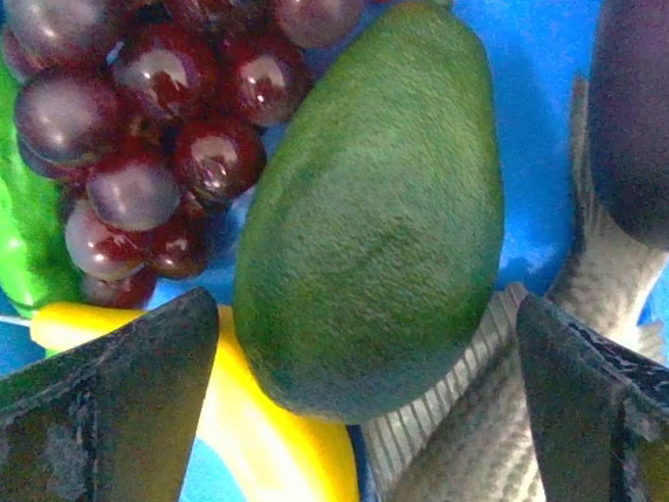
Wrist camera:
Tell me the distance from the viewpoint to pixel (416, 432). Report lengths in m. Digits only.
0.173
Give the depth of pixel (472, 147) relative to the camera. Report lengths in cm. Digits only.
11.9
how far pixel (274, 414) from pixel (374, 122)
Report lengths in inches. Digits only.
3.3
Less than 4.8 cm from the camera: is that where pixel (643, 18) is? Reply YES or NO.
NO
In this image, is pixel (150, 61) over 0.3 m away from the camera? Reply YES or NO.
NO
